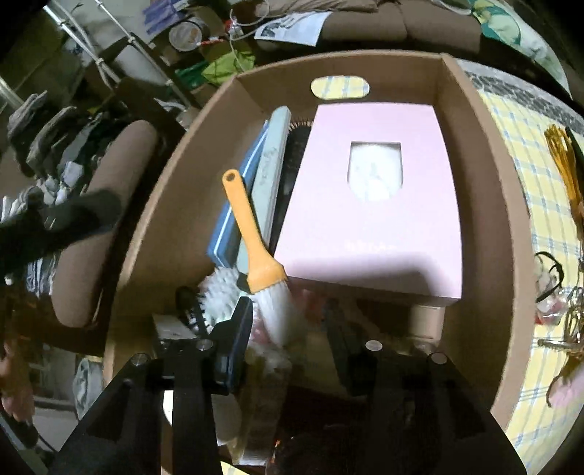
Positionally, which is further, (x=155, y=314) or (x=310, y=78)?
(x=310, y=78)

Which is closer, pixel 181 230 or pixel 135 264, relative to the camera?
pixel 135 264

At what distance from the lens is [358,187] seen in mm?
142

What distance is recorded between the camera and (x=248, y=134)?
22.7 centimetres

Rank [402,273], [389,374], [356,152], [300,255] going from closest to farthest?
1. [389,374]
2. [402,273]
3. [300,255]
4. [356,152]

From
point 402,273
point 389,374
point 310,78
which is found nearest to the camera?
point 389,374

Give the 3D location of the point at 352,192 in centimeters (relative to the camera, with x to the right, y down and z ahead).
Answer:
(4.3, -3.3, 14.0)

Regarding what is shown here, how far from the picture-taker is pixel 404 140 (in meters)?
0.143

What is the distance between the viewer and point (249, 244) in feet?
0.455

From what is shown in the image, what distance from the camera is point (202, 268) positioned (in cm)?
19.3

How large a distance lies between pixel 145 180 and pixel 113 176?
11.7 cm

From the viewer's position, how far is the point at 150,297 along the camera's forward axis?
0.477 ft

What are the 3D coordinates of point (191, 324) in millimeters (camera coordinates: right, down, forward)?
(-64, 54, 134)

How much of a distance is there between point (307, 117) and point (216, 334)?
248 mm

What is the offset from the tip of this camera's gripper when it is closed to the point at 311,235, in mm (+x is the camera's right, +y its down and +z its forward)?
(14, -41, 8)

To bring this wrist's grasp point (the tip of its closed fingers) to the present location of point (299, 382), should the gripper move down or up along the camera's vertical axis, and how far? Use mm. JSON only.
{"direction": "down", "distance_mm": 40}

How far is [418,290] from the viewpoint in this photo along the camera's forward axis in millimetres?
101

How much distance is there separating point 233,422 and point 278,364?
1.66 inches

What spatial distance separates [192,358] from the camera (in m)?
0.068

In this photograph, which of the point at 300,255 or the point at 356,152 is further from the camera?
the point at 356,152

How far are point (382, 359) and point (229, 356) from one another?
55mm

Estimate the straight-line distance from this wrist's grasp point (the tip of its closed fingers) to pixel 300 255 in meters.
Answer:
0.030

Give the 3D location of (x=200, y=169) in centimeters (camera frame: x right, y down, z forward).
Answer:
(-7.5, -6.4, 17.9)

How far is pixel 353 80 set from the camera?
17.2 cm

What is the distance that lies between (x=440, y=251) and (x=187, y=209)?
0.605 ft

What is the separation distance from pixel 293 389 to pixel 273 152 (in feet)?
0.577

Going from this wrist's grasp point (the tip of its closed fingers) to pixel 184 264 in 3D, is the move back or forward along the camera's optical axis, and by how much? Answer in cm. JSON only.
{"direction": "forward", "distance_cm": 4.5}
